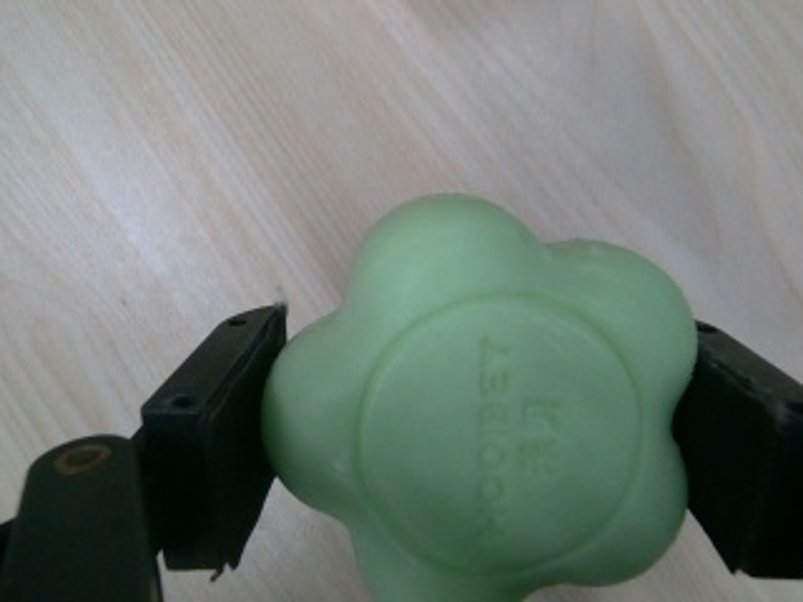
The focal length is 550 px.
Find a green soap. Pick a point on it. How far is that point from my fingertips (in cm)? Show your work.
Where the fingertips would meet: at (451, 332), depth ≈ 11.2 cm
Green soap: at (473, 397), depth ≈ 6.9 cm
Ahead = object depth − fingertip depth = 6.9 − 11.2 = -4.3 cm
Right of the fingertips ≈ -0.1 cm
Down from the fingertips ≈ 0.6 cm
Distance = √(ahead² + right² + down²) = √((-4.3)² + (-0.1)² + 0.6²) = 4.3 cm
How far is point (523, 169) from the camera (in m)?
0.151
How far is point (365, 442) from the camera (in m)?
0.070
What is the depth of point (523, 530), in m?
0.070
